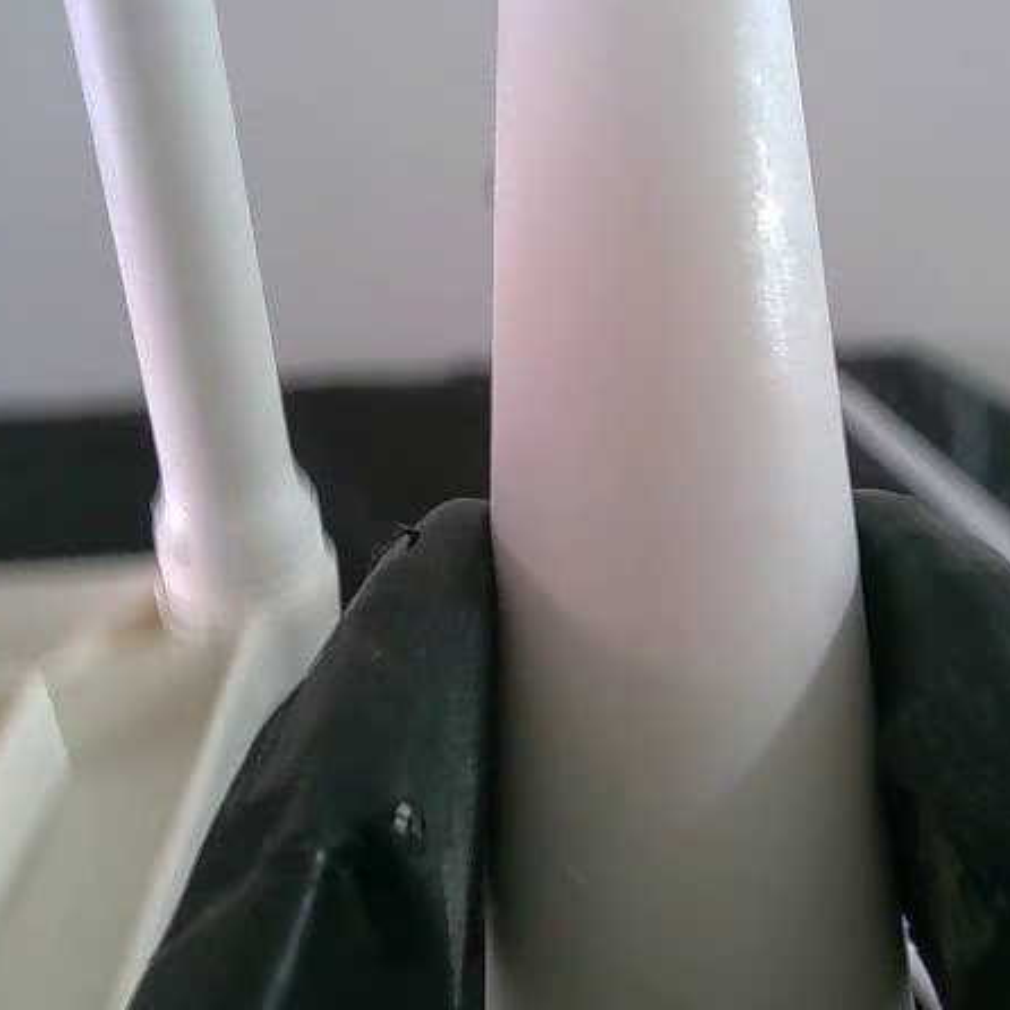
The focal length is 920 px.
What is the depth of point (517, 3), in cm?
8.4
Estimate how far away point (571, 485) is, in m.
0.073
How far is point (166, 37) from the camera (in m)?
0.220
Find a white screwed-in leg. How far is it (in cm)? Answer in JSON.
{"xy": [691, 841], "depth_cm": 6.7}
